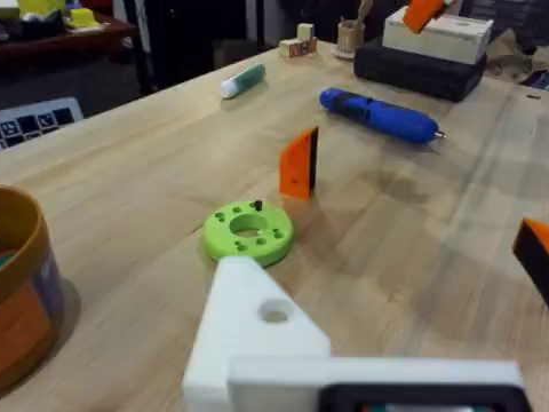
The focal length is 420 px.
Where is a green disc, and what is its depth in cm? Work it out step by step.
Location: (247, 228)
Endpoints: (204, 225), (292, 237)
Apparent size = sqrt((292 - 204)^2 + (237 - 225)^2) = 89 px
Real size ≈ 8.8 cm
Distance = focal length * real size / apparent size = 420 * 8.8 / 89 = 41.5 cm
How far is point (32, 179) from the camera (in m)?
0.492
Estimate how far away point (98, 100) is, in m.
2.786
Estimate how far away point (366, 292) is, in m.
0.383
